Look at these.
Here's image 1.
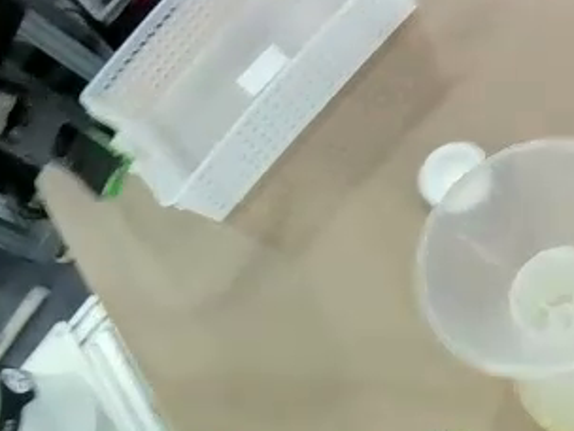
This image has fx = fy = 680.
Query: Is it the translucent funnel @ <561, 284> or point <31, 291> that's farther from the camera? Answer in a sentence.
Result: When the translucent funnel @ <561, 284> and point <31, 291> are compared by camera distance, the farther is point <31, 291>.
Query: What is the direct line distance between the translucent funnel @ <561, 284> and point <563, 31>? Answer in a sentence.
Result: Measured in 3D, the distance from the translucent funnel @ <561, 284> to point <563, 31> is 12.2 inches.
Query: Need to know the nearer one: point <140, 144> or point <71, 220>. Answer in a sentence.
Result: Of point <71, 220> and point <140, 144>, the one nearer the lens is point <140, 144>.
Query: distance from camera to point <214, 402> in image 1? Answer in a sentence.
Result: The distance between the lens and point <214, 402> in image 1 is 21.9 inches.
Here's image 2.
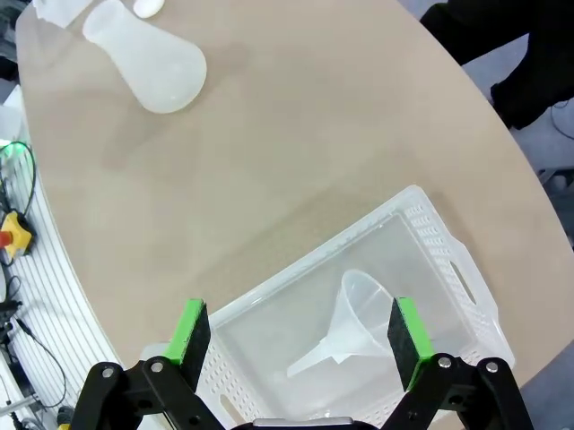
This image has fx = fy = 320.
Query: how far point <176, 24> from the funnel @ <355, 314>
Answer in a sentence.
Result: The segment joining point <176, 24> and the funnel @ <355, 314> has a length of 18.3 inches.
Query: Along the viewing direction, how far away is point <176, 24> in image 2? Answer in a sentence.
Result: Seen from the camera, point <176, 24> in image 2 lies at a depth of 15.8 inches.
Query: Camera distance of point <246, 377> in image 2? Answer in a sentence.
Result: Relative to the camera, point <246, 377> in image 2 sits at a depth of 14.3 inches.
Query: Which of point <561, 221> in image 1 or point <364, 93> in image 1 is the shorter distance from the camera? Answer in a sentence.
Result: Depth-wise, of point <561, 221> in image 1 and point <364, 93> in image 1, the nearer is point <561, 221> in image 1.
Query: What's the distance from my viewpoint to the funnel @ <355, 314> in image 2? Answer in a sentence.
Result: The funnel @ <355, 314> in image 2 appears at a camera distance of 13.6 inches.
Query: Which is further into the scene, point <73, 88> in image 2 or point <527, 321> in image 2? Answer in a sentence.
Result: Of point <73, 88> in image 2 and point <527, 321> in image 2, the more distant from the viewpoint is point <73, 88> in image 2.
